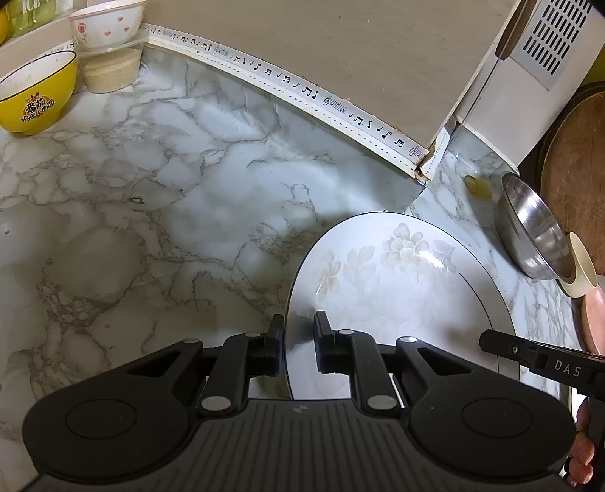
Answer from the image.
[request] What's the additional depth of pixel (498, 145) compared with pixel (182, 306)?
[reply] It's 181 millimeters deeper.
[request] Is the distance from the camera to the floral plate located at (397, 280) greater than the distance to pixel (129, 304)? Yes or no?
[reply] Yes.
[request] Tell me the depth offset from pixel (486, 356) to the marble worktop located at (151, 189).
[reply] My estimate is 32 millimeters.
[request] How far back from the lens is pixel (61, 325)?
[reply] The depth is 138 millimeters.
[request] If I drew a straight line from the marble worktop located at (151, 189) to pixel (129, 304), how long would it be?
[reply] Somewhere around 103 millimeters.
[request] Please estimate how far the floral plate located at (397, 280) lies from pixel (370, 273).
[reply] 26 millimeters
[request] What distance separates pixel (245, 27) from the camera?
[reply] Its depth is about 224 millimeters.
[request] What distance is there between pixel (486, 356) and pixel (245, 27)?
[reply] Roughly 384 millimeters in a straight line.
